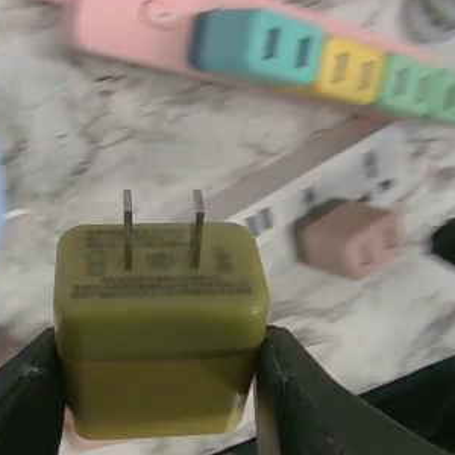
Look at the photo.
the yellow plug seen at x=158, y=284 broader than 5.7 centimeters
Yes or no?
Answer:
No
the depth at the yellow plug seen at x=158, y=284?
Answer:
12.4 centimeters
